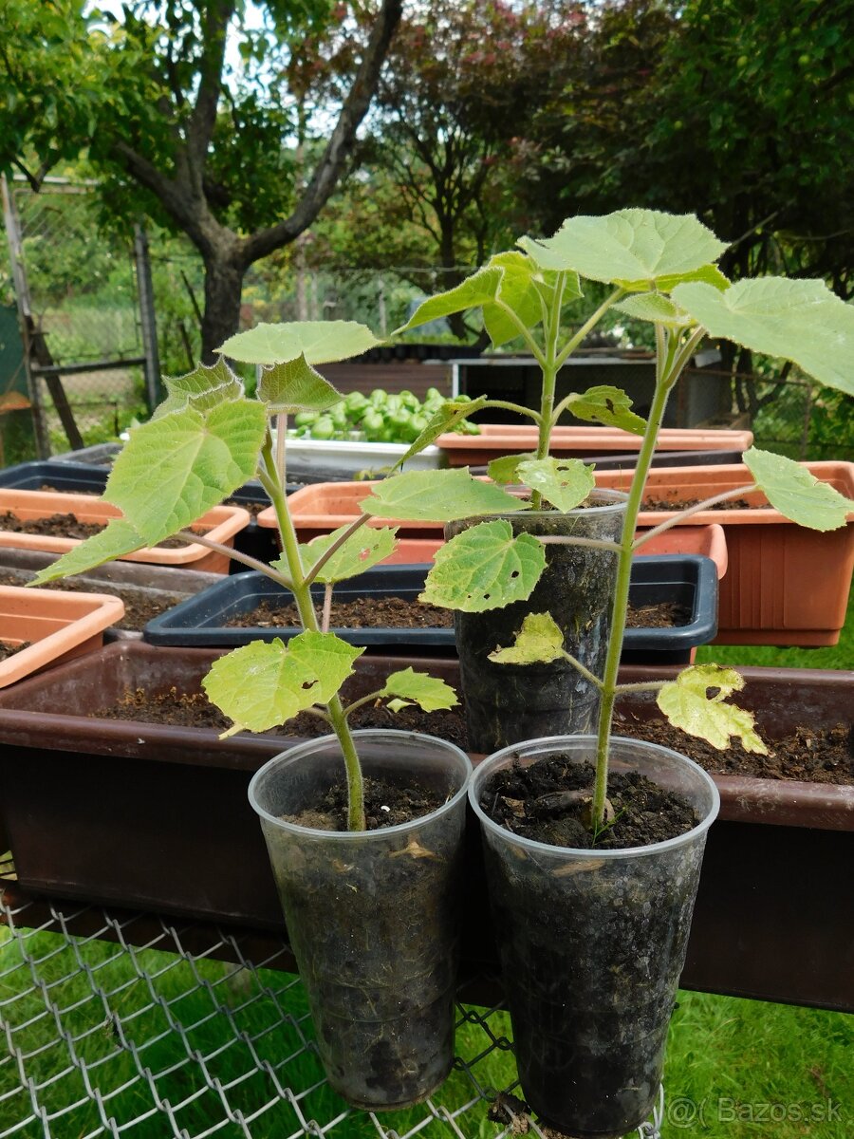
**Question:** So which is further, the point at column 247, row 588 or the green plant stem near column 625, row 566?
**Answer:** the point at column 247, row 588

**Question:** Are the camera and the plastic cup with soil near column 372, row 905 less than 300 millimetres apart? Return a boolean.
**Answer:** false

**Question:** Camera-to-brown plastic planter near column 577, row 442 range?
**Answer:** 1189 millimetres

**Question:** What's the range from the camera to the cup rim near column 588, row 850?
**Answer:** 454 millimetres

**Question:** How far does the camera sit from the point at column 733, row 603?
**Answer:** 886 millimetres

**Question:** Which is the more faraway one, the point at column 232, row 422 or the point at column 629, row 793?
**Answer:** the point at column 629, row 793

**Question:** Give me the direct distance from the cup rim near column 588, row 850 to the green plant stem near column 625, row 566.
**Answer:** 107 millimetres

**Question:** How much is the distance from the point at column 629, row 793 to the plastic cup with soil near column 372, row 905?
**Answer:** 114 millimetres

